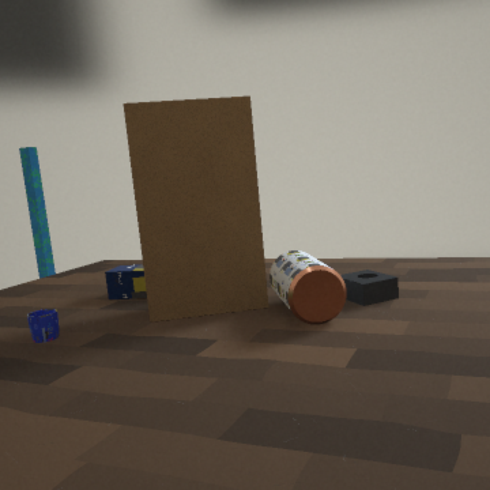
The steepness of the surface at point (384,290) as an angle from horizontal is 90 degrees.
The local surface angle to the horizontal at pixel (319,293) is 90 degrees.
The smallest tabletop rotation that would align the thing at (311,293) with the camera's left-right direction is 83 degrees.
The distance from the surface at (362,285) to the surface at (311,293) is 9 centimeters.
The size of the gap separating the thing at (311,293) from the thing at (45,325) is 25 centimeters.
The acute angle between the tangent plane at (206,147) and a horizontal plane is 90 degrees.
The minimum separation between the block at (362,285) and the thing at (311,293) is 2 centimeters.
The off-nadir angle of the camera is 82 degrees.
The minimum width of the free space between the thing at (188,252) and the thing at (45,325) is 10 centimeters.
